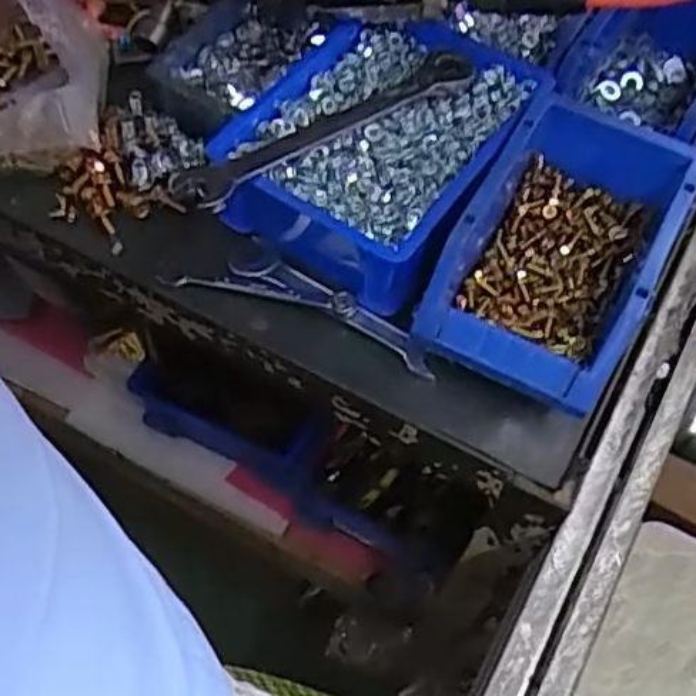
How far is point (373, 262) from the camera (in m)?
0.512
